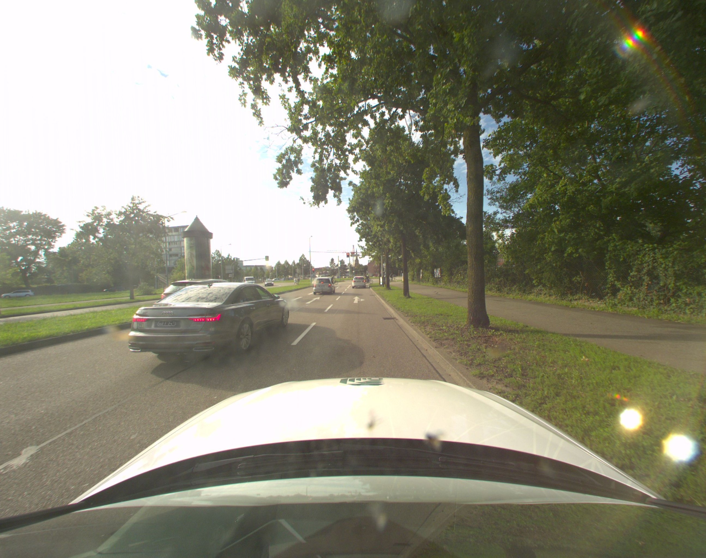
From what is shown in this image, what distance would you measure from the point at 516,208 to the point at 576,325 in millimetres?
7280

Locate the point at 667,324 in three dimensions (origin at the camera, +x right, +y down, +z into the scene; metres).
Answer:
(7.14, 1.07, 6.10)

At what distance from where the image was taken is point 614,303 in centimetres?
816

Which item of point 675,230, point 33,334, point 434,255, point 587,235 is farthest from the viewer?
point 434,255

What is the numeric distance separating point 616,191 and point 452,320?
6639 millimetres

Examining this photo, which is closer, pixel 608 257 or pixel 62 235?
pixel 608 257

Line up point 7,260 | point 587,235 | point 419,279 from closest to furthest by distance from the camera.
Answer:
1. point 587,235
2. point 7,260
3. point 419,279

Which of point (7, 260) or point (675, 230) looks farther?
point (7, 260)

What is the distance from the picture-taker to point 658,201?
8563mm

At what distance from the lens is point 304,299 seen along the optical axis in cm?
1901

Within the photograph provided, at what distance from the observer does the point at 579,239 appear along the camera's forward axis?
9.09 meters

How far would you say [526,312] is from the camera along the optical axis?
9.00m

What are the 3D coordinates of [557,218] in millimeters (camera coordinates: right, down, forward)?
(7541, -2190, 9995)

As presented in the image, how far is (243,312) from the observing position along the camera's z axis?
547cm

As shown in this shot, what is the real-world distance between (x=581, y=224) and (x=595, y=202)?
3.40ft

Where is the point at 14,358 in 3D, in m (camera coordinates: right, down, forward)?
(-7.04, 1.65, 5.42)

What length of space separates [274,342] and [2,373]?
14.8 feet

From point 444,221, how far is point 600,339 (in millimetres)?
8647

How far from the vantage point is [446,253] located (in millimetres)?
24867

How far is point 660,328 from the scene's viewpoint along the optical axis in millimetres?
5799

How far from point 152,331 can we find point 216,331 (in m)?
1.00

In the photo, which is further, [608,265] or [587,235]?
[587,235]

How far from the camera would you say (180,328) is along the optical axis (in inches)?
166
